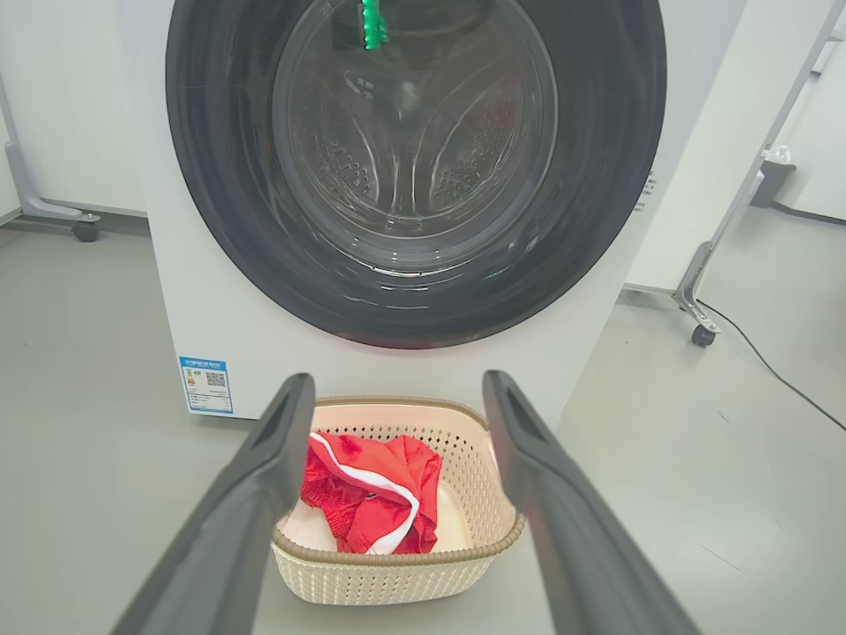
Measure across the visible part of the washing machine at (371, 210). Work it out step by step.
Real size ≈ 50.5 cm
Endpoints: (147, 210), (651, 210)
Size in pixels = 651 - 147 = 504 px
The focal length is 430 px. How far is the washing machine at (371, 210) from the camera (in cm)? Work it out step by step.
Distance from the camera = focal length * real size / size in pixels = 430 * 50.5 / 504 = 43.1 cm
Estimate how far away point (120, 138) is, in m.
0.901
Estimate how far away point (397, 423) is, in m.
0.507
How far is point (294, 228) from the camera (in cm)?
43.7
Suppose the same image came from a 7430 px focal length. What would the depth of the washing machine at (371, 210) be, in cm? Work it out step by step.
Distance from the camera = focal length * real size / size in pixels = 7430 * 50.5 / 504 = 744.5 cm
